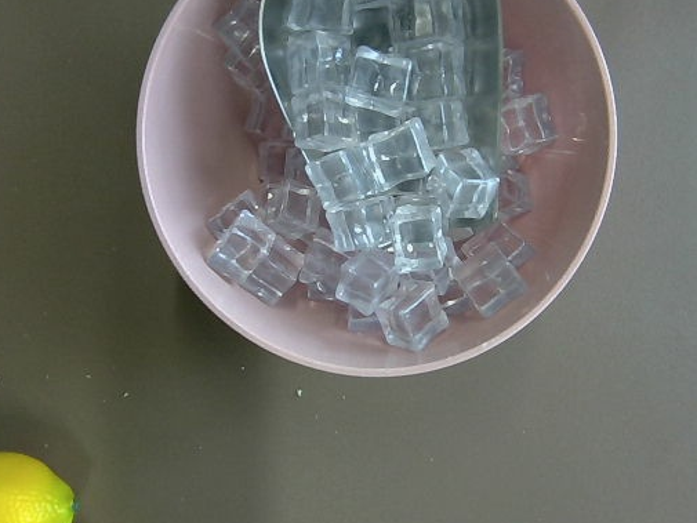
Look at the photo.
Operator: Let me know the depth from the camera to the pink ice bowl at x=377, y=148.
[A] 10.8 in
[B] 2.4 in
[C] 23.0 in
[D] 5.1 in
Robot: A
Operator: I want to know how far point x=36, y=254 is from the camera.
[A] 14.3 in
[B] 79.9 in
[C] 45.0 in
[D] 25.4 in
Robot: A
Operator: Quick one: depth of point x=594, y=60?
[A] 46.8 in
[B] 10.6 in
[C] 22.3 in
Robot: B
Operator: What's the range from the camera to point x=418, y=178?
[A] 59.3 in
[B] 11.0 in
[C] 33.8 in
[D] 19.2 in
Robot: B
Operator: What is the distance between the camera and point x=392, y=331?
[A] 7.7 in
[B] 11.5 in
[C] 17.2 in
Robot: B
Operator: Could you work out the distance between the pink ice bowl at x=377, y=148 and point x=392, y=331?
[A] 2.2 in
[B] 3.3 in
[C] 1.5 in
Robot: B
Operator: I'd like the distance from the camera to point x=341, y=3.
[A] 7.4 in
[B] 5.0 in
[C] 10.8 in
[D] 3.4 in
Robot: C
